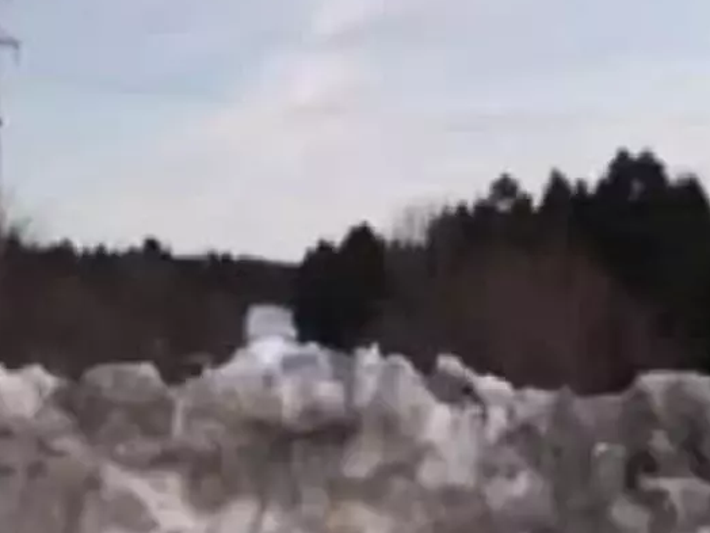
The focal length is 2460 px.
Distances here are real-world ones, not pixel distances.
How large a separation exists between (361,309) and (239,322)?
14.8ft

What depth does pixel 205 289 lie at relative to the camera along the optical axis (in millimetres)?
67531

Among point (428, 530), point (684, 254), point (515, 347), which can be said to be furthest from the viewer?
point (684, 254)

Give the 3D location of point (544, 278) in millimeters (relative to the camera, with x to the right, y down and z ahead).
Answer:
(3676, 238, 48003)

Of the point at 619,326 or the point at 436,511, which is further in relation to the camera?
the point at 619,326

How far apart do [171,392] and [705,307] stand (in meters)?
26.9

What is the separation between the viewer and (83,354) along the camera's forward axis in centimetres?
4947

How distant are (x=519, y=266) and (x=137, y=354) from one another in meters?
7.95

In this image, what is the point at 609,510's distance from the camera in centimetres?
2210

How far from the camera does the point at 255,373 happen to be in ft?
81.1

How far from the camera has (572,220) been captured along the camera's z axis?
59.7 meters

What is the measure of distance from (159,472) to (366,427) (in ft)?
6.84

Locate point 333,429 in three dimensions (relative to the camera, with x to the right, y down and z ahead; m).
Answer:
(-0.20, 1.57, 23.77)

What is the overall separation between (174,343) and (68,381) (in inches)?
1202

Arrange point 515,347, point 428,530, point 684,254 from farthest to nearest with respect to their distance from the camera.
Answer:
point 684,254 → point 515,347 → point 428,530

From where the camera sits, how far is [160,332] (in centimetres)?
5688

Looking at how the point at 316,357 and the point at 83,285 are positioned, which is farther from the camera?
the point at 83,285

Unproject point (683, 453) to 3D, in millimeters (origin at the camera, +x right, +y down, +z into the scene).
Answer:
(3110, 1771, 23383)

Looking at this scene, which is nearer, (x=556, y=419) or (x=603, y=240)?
(x=556, y=419)

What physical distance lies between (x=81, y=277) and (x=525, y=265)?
1352cm

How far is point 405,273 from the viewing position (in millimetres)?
58874

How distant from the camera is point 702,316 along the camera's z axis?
163 feet

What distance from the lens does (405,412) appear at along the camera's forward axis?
23.8 meters
